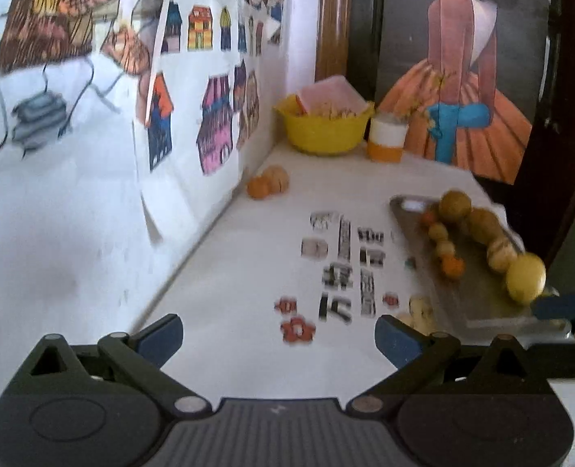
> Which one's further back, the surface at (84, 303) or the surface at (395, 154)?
The surface at (395, 154) is more distant.
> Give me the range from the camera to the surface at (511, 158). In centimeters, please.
Its depth is about 84.3 centimeters.
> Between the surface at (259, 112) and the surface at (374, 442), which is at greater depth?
The surface at (259, 112) lies farther out.
